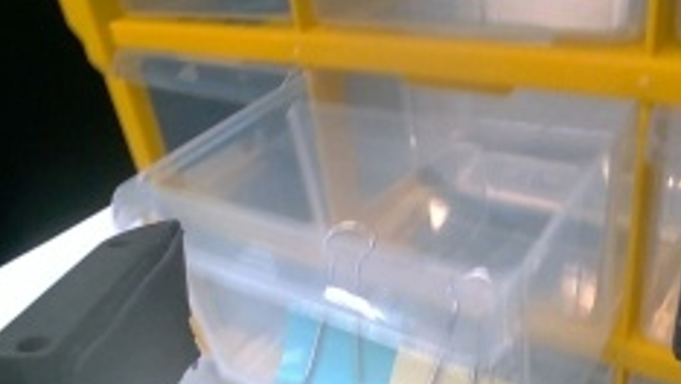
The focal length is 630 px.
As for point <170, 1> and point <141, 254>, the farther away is point <170, 1>.
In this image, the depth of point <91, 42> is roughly 312 millimeters.
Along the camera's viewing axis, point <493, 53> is 185 millimeters out.
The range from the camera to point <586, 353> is 182 millimeters.
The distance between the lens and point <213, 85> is 268 millimeters.
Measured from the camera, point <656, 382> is 198 millimeters away.
